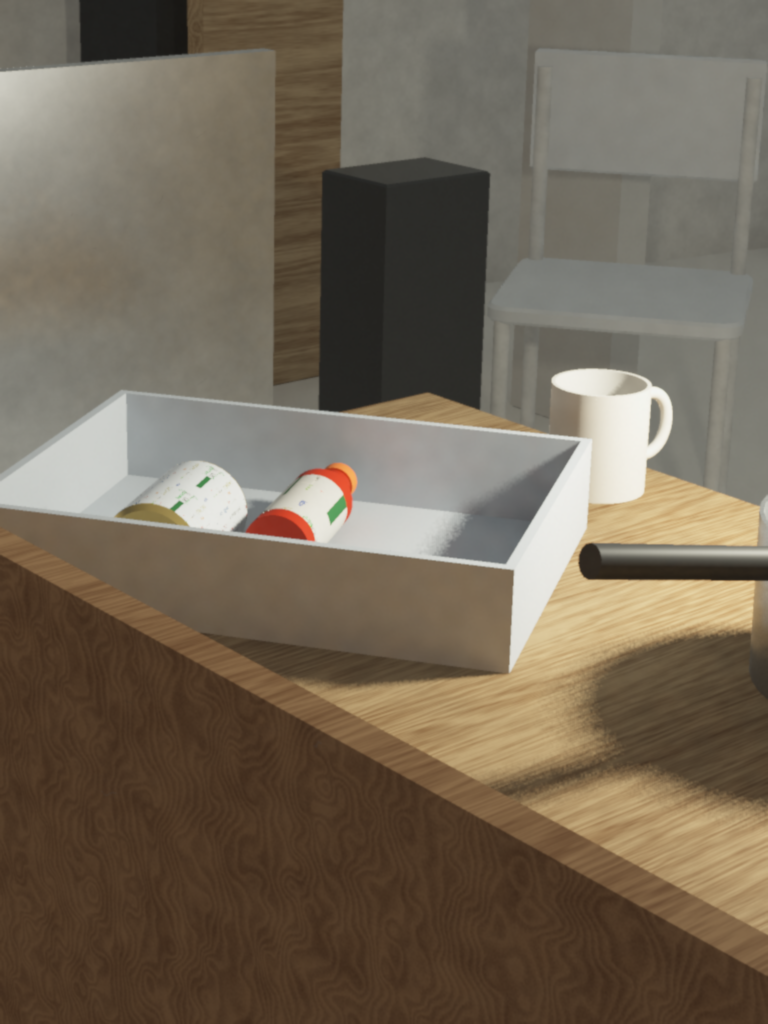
> What's the distance to the bottle @ (310, 506) from the camera position?
[A] 153 cm [B] 320 cm
[A]
> What's the distance to the mug @ (610, 427) from the camera position?
[A] 355 cm [B] 79 cm [C] 168 cm
[C]
> What's the distance to the spot at pixel (451, 585) from the camera position?
[A] 136 cm [B] 34 cm [C] 68 cm
[A]
> What's the distance to the spot at pixel (55, 469) from the camera position?
[A] 93 cm [B] 158 cm
[B]
> What's the distance to the spot at pixel (204, 278) from the camera position?
[A] 211 cm [B] 442 cm
[A]
> What's the distance to the spot at pixel (756, 590) from the camera position?
[A] 135 cm [B] 73 cm [C] 39 cm
[A]
> What's the distance between the bottle @ (310, 506) and the spot at pixel (204, 278)?
[A] 131 cm [B] 64 cm [C] 187 cm [D] 92 cm
[B]
